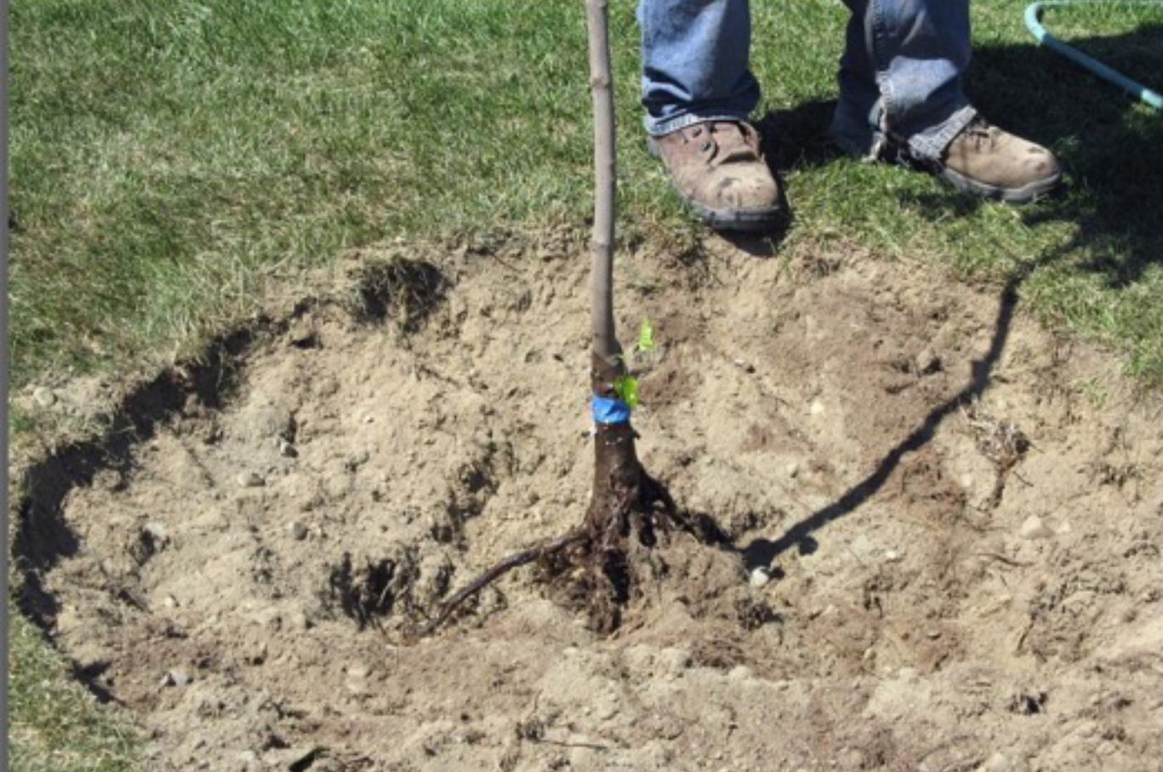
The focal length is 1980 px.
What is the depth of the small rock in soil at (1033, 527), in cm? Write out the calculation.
Opposite edges: (1018, 532), (1052, 532)
Physical size ≈ 7.1 cm
Apparent size = 1052 - 1018 = 34 px
Depth = focal length × physical size / apparent size = 1980 × 7.1 / 34 = 413.5 cm
